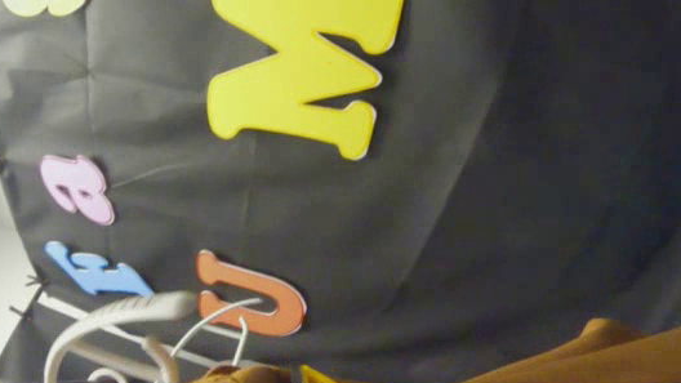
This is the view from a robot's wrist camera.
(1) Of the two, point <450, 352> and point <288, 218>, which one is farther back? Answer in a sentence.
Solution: Given point <450, 352> and point <288, 218>, the farther one from the lens is point <450, 352>.
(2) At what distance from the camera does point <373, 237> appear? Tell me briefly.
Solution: The picture puts point <373, 237> at a depth of 743 millimetres.
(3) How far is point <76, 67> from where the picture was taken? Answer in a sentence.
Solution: The estimated depth of point <76, 67> from the camera is 650 millimetres.
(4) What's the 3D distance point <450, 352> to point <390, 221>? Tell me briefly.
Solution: Going straight from point <450, 352> to point <390, 221> covers 449 millimetres.
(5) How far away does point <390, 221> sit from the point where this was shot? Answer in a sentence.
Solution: The estimated depth of point <390, 221> from the camera is 720 millimetres.
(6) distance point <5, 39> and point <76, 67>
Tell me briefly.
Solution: From point <5, 39> to point <76, 67> it is 250 millimetres.
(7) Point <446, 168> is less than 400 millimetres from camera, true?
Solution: no
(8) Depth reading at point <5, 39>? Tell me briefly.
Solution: By my estimate, point <5, 39> is 631 millimetres from the camera.
